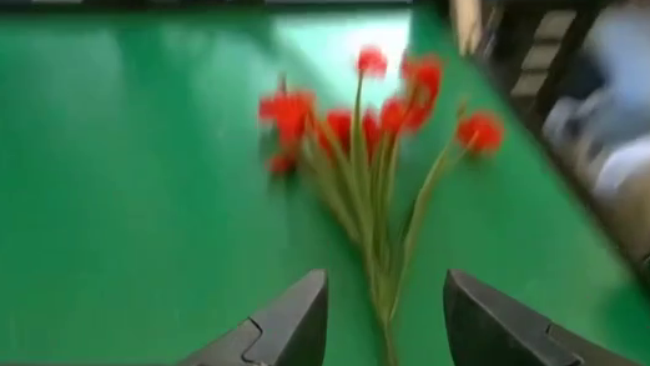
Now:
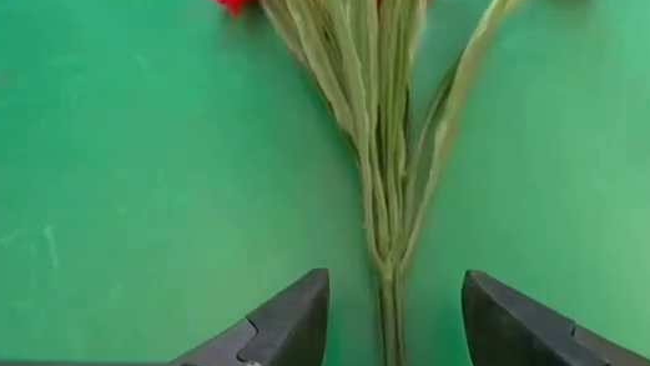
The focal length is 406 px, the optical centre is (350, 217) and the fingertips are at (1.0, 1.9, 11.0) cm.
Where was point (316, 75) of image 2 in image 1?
[334, 209]
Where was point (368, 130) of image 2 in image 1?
[369, 238]
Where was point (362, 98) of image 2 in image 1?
[364, 220]
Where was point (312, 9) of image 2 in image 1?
[330, 171]
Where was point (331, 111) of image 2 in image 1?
[344, 232]
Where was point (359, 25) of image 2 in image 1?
[360, 177]
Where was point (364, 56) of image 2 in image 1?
[363, 197]
